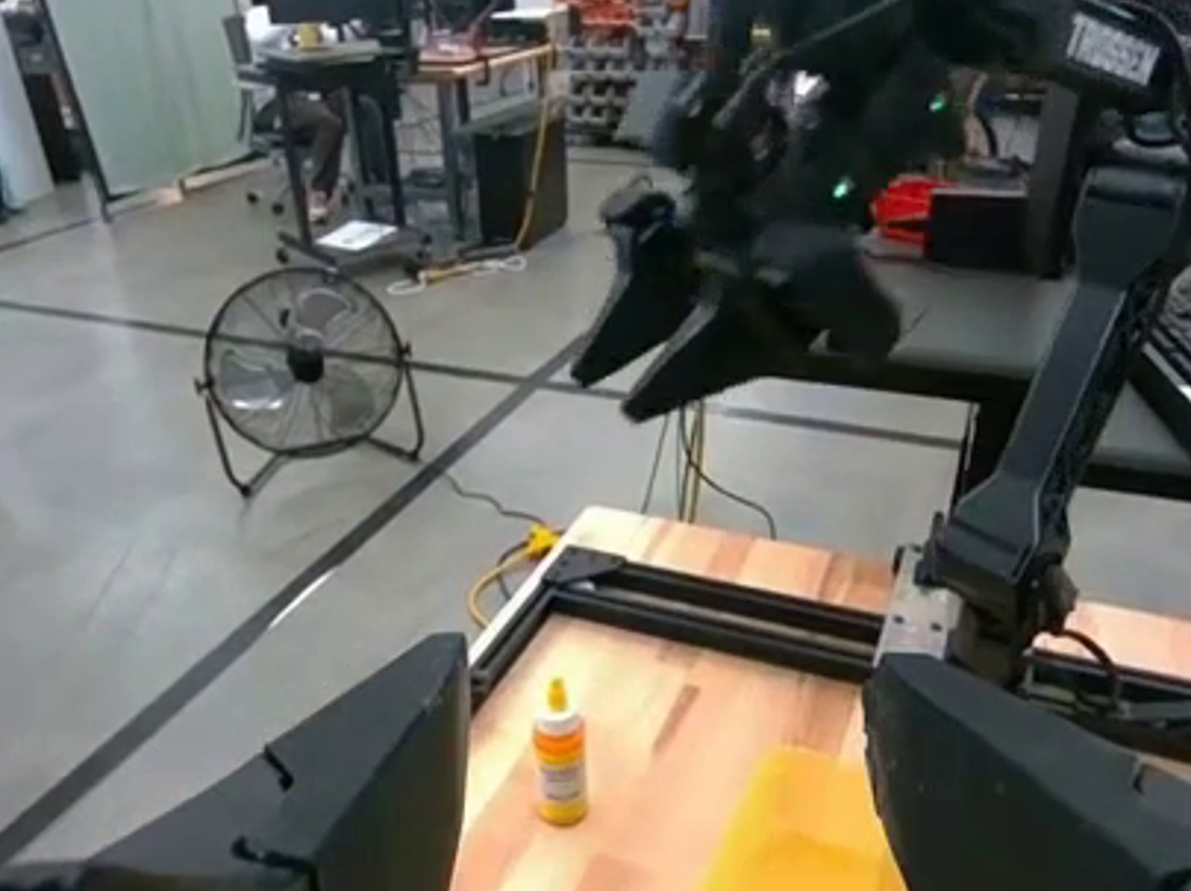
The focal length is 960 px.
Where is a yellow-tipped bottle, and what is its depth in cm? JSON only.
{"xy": [560, 736], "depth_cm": 64.3}
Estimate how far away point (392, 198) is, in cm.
461.5
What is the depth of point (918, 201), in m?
1.239
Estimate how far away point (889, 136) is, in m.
0.408
